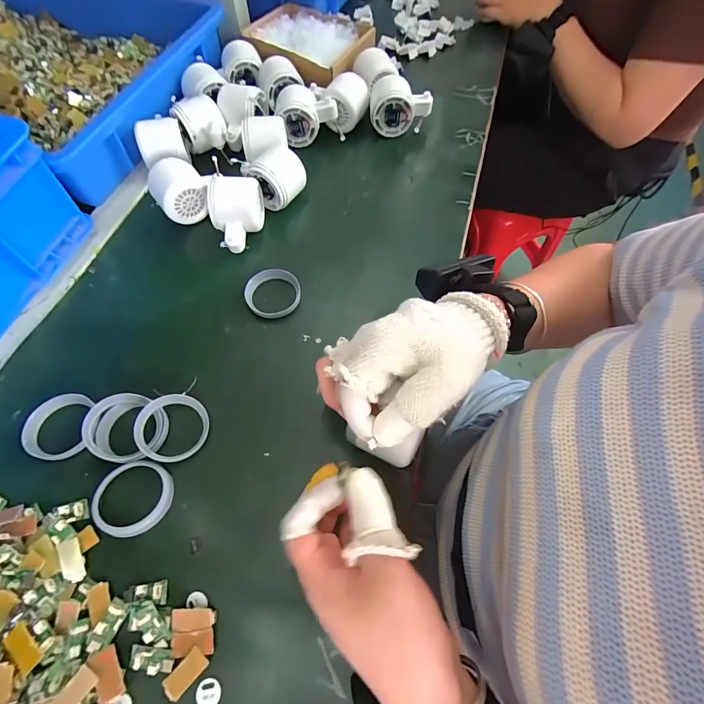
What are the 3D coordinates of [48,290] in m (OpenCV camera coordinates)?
(-0.337, -0.068, 0.407)

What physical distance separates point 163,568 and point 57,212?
1.269ft

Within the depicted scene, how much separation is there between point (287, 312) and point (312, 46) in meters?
0.453

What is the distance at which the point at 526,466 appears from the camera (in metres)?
0.247

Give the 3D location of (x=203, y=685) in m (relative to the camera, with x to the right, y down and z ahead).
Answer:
(-0.104, 0.235, 0.258)

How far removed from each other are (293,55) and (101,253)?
1.293 feet

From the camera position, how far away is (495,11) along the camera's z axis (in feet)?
2.232

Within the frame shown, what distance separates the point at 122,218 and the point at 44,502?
330mm

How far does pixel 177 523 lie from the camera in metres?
0.297

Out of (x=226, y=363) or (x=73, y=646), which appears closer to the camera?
(x=73, y=646)

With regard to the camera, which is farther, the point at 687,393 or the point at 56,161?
the point at 56,161

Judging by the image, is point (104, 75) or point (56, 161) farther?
point (104, 75)

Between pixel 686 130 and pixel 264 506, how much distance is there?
101.6cm

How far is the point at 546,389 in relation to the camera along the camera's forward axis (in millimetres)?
253

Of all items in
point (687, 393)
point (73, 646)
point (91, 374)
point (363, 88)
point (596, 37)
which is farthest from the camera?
point (596, 37)

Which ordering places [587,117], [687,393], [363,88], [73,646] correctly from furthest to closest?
[587,117]
[363,88]
[73,646]
[687,393]

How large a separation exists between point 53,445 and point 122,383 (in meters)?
0.073

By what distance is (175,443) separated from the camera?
0.328 meters

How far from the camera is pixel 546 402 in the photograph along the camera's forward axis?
9.89 inches

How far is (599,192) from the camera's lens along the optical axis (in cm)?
81.2

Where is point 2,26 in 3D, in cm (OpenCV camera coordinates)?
(-54.2, -50.4, 56.7)

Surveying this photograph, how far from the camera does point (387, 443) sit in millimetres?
232

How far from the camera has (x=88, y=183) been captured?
436 millimetres
